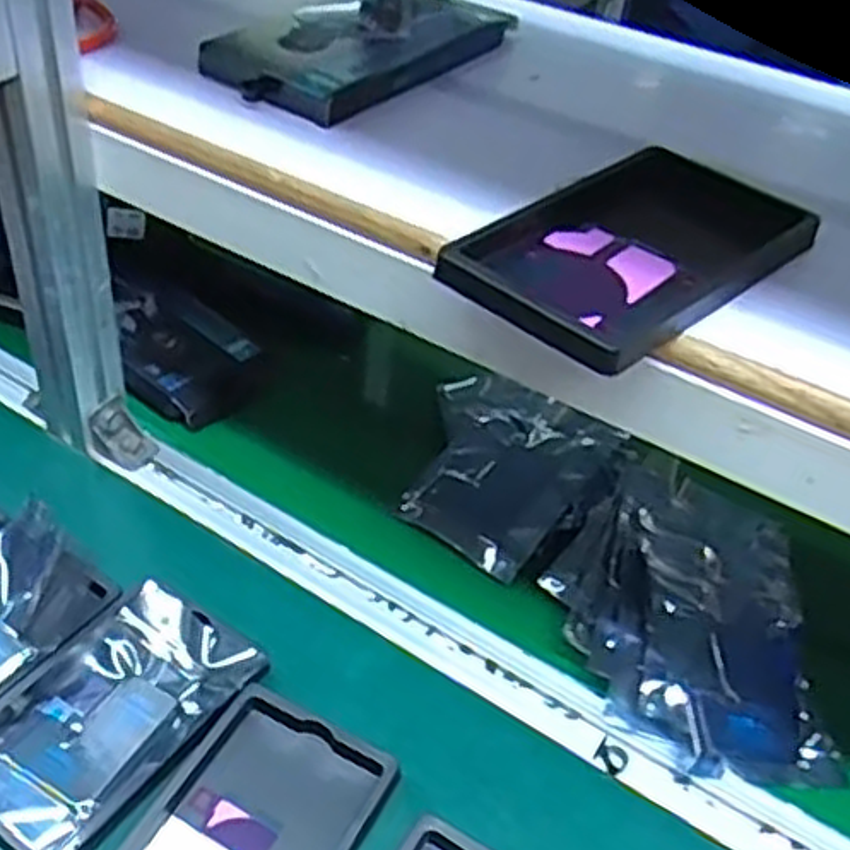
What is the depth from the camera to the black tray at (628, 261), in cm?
44.1
